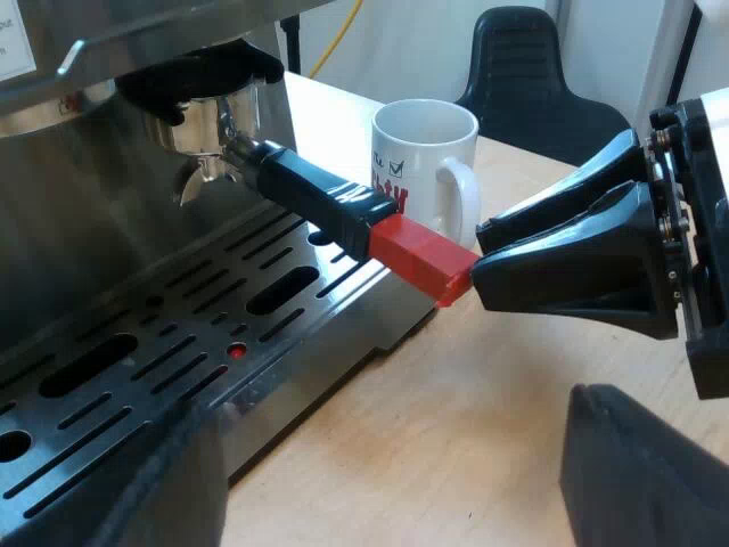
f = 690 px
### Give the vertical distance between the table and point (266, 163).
6.1 inches

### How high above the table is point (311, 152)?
0.0 inches

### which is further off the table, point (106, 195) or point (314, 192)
Point (314, 192)

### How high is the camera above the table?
12.6 inches

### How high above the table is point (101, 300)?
2.3 inches

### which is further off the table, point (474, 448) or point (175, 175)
Point (175, 175)

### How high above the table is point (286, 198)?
5.7 inches

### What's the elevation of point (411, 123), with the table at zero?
3.0 inches

